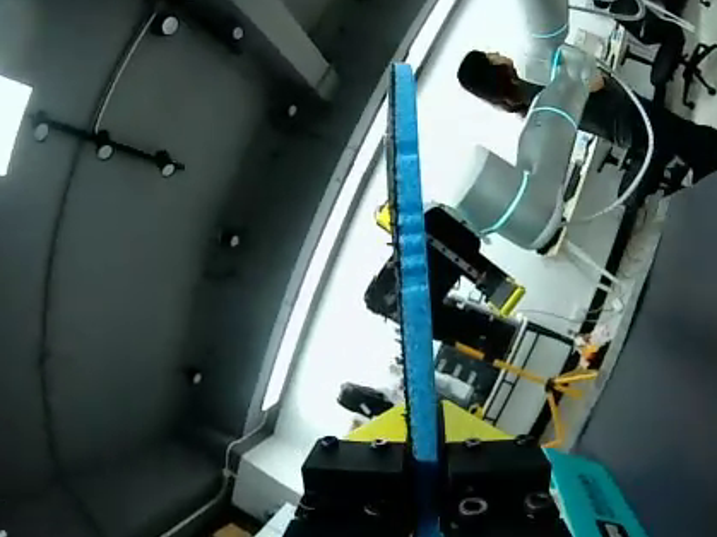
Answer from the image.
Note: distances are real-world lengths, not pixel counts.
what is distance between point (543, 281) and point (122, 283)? 3.35 m.
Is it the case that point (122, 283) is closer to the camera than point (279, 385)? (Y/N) Y.
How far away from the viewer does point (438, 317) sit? 2.31 m.
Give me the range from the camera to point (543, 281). 2.83 m.
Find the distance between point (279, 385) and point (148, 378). 1.30 m.
